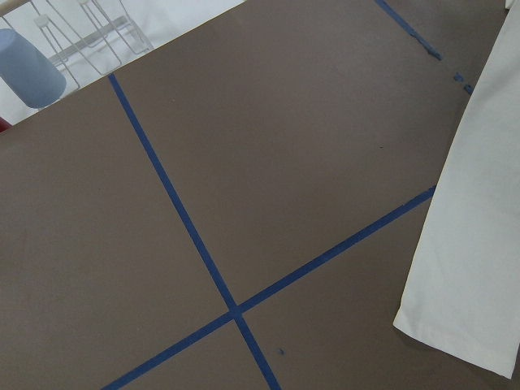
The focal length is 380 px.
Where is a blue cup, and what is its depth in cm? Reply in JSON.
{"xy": [28, 66], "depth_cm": 58.1}
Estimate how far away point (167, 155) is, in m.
0.510
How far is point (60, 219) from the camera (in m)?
0.494
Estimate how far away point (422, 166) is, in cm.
46.3
